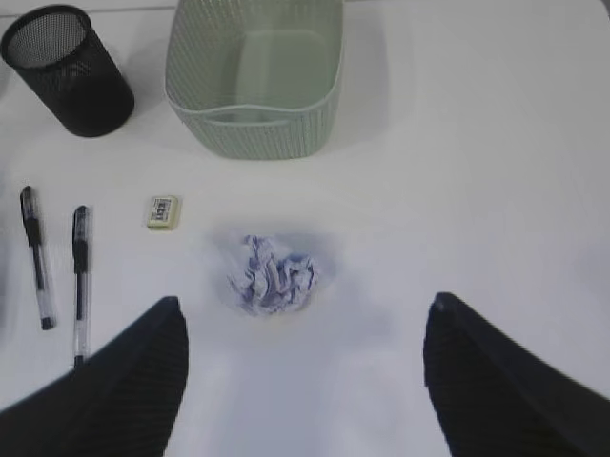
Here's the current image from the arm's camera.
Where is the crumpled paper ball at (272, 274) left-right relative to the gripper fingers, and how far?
0.8 inches left
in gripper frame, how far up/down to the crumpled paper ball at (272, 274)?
4.8 inches down
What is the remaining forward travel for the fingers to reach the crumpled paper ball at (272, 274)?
about 8.3 inches
